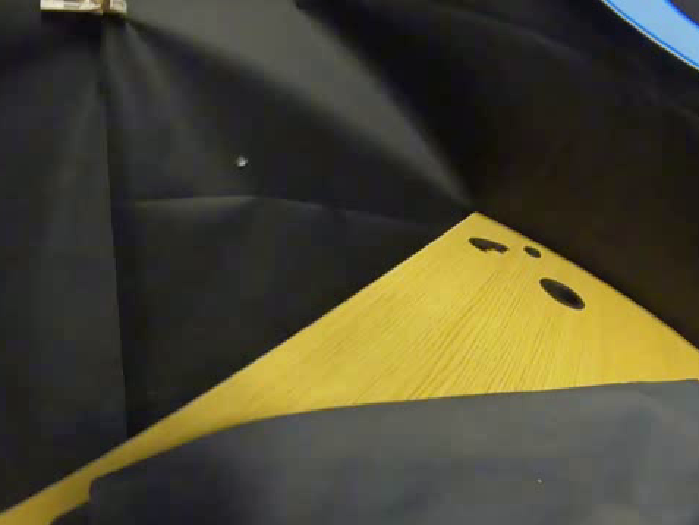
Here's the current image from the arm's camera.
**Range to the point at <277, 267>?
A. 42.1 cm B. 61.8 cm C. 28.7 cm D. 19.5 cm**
B

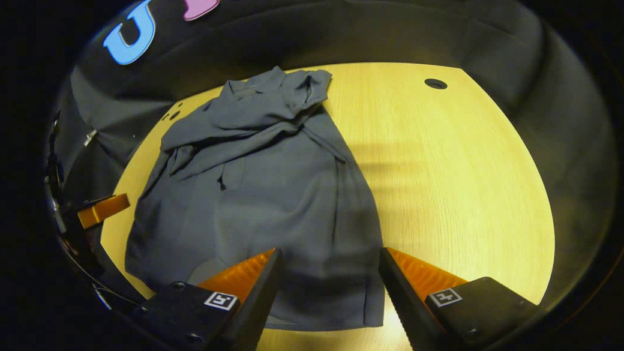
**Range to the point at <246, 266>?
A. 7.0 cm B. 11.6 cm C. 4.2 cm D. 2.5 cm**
B

